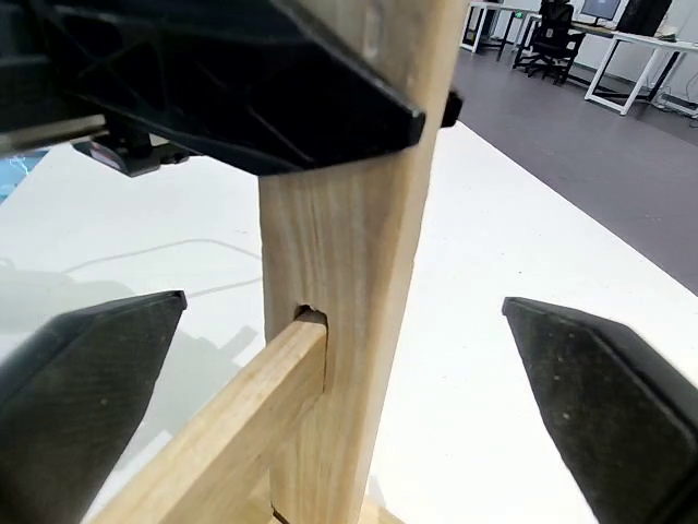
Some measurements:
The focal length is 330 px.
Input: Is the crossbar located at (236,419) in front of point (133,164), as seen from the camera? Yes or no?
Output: Yes
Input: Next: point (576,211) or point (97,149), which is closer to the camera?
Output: Point (97,149)
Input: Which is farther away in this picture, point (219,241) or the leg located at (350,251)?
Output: Point (219,241)
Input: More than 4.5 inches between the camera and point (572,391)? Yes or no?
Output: No
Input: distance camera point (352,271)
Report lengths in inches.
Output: About 2.9 inches
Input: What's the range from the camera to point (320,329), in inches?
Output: About 3.3 inches
